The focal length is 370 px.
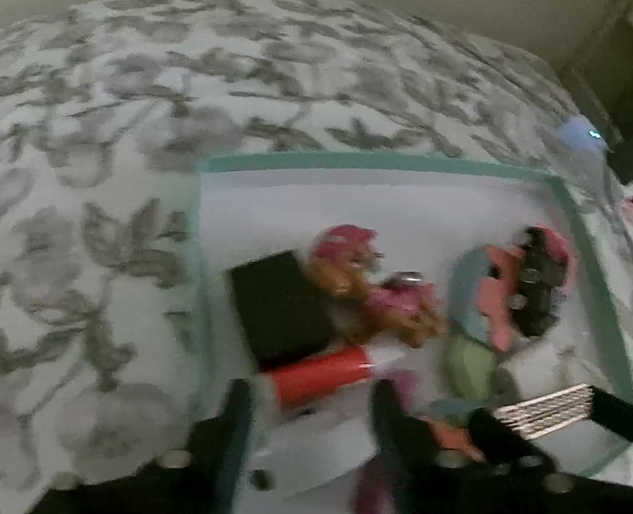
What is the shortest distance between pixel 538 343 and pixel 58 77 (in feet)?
1.477

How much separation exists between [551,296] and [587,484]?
0.509 ft

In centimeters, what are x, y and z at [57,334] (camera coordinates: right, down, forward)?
(-14.9, 4.1, 17.3)

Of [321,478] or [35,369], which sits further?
[35,369]

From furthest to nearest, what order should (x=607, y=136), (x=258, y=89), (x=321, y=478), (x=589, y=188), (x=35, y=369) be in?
(x=607, y=136), (x=589, y=188), (x=258, y=89), (x=35, y=369), (x=321, y=478)

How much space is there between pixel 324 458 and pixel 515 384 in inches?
4.69

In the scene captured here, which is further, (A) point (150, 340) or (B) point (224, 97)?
(B) point (224, 97)

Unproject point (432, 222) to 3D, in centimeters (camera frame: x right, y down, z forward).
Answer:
(8.0, -2.5, 24.9)

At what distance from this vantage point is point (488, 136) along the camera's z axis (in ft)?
1.036

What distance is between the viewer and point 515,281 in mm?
213

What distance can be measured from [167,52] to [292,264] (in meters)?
0.259

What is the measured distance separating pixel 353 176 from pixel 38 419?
9.74 inches

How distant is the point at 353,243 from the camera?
0.188 metres

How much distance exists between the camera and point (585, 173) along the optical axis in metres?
0.339

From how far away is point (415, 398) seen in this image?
191mm

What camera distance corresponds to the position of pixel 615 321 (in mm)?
219

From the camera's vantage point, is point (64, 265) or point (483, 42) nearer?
point (64, 265)

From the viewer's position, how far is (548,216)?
27.9 cm

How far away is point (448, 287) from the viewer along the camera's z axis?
0.747 ft

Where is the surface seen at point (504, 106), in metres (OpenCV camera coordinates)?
(0.205, -0.170, 0.350)

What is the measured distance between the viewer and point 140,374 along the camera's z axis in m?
0.174

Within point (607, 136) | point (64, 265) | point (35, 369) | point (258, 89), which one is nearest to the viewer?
point (35, 369)

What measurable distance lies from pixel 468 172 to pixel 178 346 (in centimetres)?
22.7
